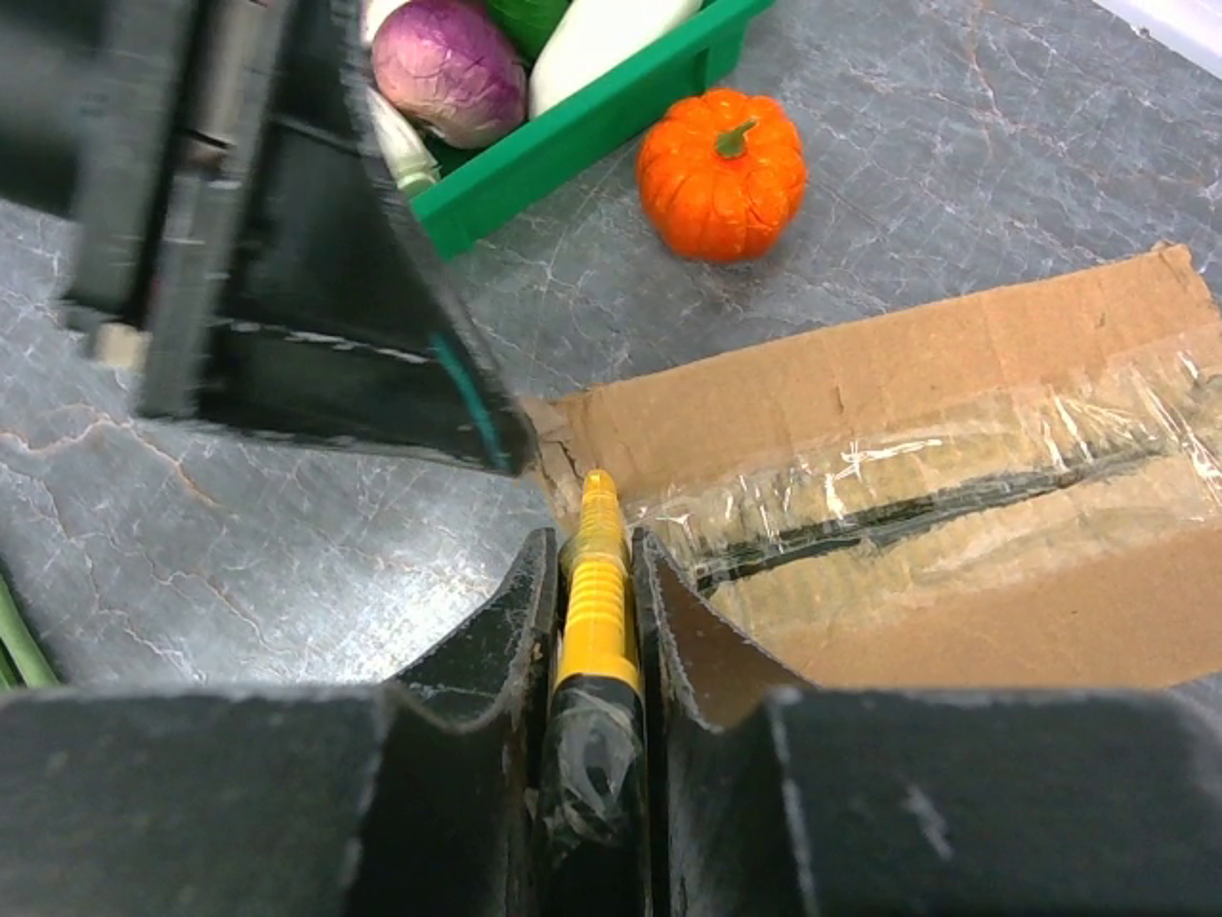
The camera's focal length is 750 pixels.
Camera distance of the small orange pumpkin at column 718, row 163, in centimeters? The small orange pumpkin at column 718, row 163 sits about 33.1 cm away.
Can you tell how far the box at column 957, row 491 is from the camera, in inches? Close to 8.4 in.
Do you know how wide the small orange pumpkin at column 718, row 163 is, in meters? Best guess: 0.075 m.
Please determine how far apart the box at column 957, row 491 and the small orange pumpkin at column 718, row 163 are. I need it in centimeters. I'd say 19.1 cm.
